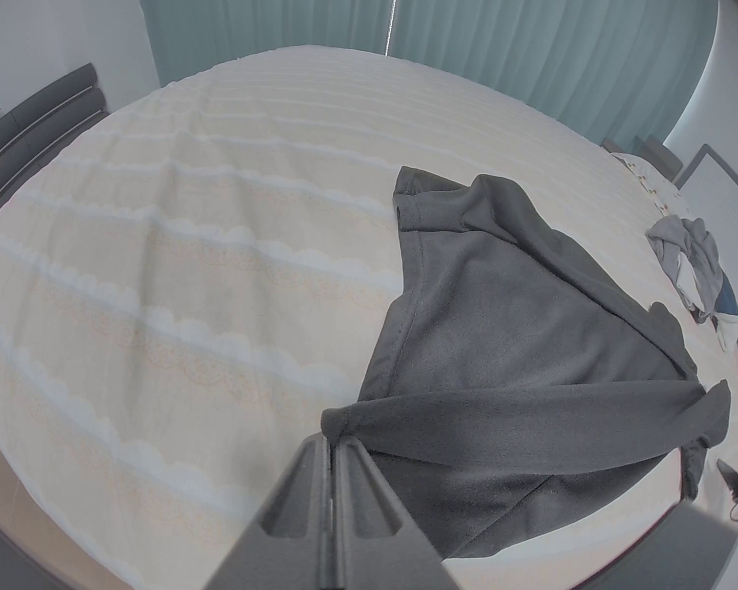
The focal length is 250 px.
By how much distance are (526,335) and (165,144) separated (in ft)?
1.363

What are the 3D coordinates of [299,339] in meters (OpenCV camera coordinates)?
(-0.039, 0.025, 0.138)

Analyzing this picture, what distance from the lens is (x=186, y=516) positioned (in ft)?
0.246

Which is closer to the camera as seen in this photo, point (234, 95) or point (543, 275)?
point (543, 275)

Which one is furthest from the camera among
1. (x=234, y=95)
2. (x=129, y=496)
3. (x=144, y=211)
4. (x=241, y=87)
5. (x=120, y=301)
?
(x=241, y=87)

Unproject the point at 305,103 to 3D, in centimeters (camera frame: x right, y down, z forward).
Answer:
(-8.9, -30.0, 33.3)

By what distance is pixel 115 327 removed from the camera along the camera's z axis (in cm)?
11.1

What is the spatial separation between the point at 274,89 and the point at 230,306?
1.480 feet

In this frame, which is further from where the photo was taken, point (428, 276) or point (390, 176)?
point (390, 176)

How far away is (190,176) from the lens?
19.4cm

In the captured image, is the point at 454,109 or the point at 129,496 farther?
the point at 454,109

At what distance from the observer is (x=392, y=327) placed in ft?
0.491

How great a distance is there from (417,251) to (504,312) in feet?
0.251

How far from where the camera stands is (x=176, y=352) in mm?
116

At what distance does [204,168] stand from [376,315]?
0.222 metres

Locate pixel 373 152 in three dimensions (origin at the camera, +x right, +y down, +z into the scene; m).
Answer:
(0.009, -0.161, 0.269)

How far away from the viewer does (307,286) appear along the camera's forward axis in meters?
0.158

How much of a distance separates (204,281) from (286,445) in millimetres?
113

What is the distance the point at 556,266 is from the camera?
20.6 cm

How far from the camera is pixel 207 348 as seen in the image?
122 mm

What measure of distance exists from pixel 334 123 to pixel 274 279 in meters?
0.262

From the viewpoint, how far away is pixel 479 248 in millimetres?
197

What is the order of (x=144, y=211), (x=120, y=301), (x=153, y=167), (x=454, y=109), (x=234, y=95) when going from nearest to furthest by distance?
(x=120, y=301) < (x=144, y=211) < (x=153, y=167) < (x=234, y=95) < (x=454, y=109)
